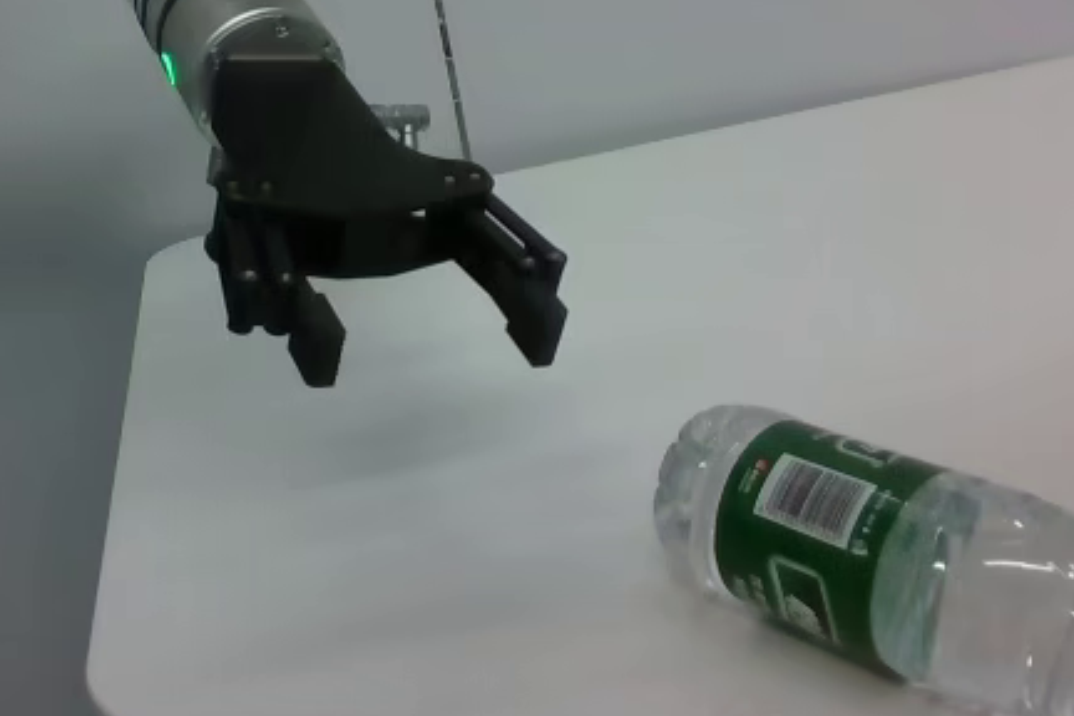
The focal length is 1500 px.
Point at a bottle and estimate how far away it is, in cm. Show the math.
Position in the image: (943, 578)
Opposite edges: (858, 663), (923, 464)
Size in pixels = sqrt((923 - 858)**2 + (663 - 464)**2) = 209 px
Real size ~ 6.0 cm
Depth = focal length * real size / size in pixels = 1500 * 6.0 / 209 = 43.1 cm
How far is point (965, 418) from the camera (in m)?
0.566
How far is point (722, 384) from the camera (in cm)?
62.1
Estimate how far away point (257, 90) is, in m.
0.514
